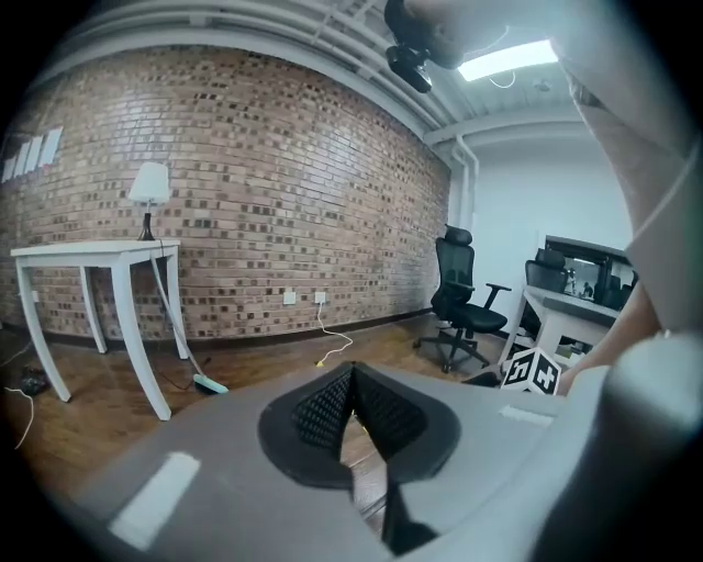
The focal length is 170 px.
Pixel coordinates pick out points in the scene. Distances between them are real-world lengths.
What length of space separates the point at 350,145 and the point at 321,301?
1.379 meters

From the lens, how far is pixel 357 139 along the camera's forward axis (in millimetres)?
1223

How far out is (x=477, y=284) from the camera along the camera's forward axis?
76.23 inches

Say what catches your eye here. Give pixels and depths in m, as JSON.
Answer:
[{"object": "office chair", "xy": [467, 295], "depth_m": 1.391}]

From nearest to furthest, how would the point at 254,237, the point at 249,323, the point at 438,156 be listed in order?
the point at 254,237, the point at 249,323, the point at 438,156

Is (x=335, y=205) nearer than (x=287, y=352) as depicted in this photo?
No

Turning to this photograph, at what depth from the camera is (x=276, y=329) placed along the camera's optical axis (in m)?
1.186

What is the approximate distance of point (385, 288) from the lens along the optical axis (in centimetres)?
177.7

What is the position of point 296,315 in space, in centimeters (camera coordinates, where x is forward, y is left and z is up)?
(126.0, 44.3, -29.2)

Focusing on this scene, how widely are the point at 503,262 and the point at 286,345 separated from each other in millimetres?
2589

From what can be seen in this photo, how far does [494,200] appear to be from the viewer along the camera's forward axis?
1.676 meters

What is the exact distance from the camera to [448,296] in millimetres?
1222

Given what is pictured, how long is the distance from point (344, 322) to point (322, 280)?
0.487 metres

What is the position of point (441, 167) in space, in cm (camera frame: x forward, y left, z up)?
(200.8, -132.1, 165.8)

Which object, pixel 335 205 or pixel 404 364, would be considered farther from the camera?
pixel 335 205

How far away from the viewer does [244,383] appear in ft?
2.460

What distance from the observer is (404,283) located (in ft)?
6.466

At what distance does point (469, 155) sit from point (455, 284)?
187.4 cm
